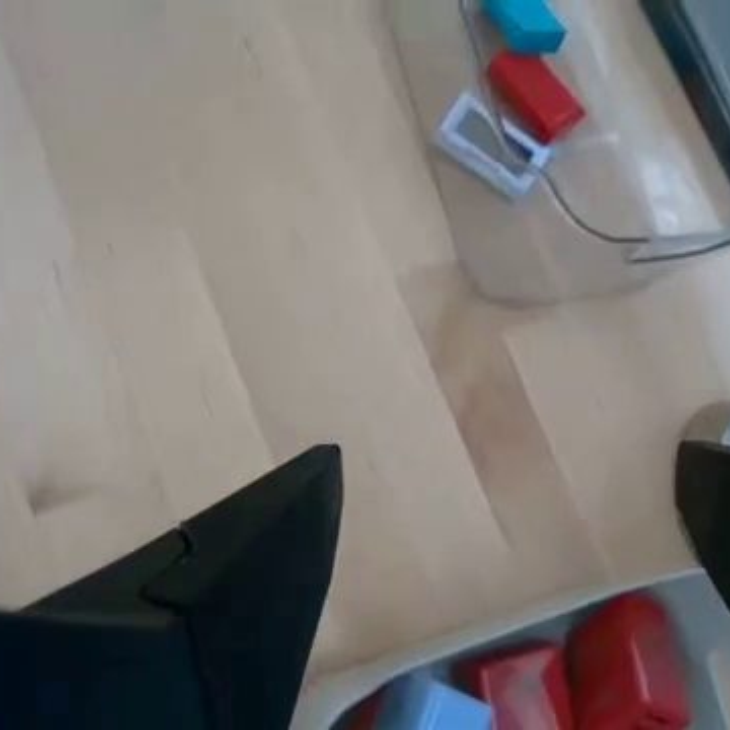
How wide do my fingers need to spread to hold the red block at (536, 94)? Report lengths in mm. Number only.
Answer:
34
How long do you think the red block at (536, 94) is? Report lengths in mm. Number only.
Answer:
64
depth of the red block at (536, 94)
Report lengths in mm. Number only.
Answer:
409
